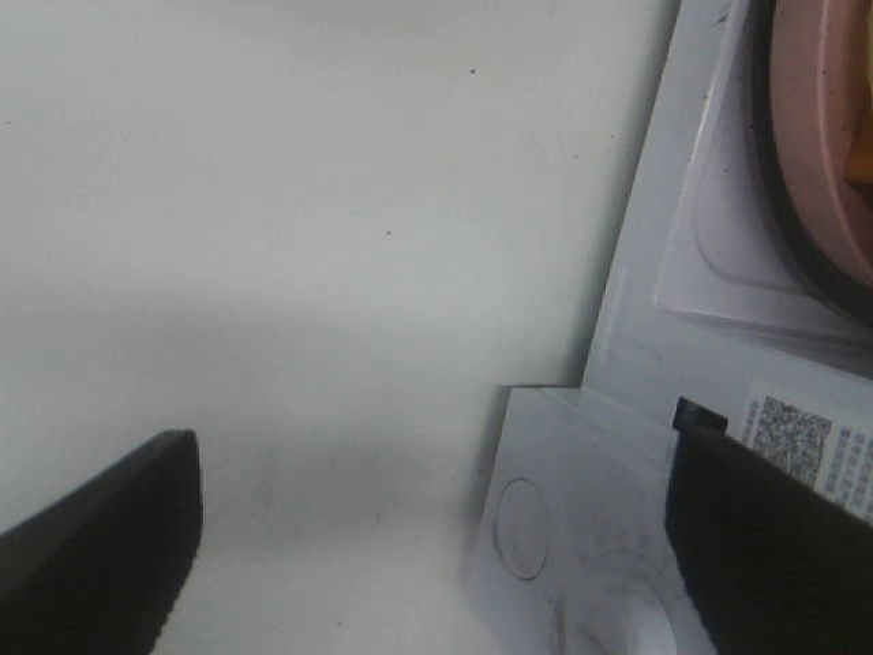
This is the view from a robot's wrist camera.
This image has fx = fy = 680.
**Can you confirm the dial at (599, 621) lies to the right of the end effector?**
Yes

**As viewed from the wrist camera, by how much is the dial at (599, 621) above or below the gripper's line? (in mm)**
Around 87 mm down, I think.

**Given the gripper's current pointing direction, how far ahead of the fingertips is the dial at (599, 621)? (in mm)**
It's 52 mm.

